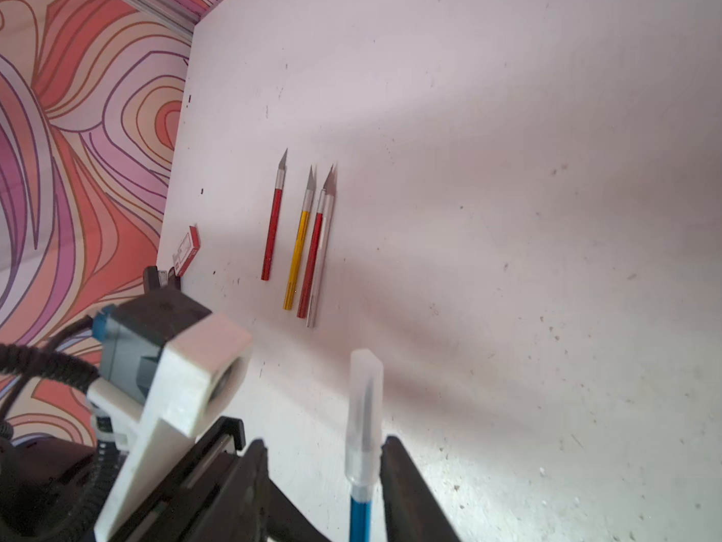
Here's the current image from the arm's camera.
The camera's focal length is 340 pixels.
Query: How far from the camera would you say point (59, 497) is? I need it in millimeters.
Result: Maybe 151 millimeters.
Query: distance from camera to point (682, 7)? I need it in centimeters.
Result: I'd estimate 18.3 centimeters.
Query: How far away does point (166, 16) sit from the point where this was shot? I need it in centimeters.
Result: The depth is 60.6 centimeters.
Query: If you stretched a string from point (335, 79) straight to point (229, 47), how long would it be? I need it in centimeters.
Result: About 28.1 centimeters.
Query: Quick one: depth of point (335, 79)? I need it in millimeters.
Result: The camera is 340 millimeters from point (335, 79).
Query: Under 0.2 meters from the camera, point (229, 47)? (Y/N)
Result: N
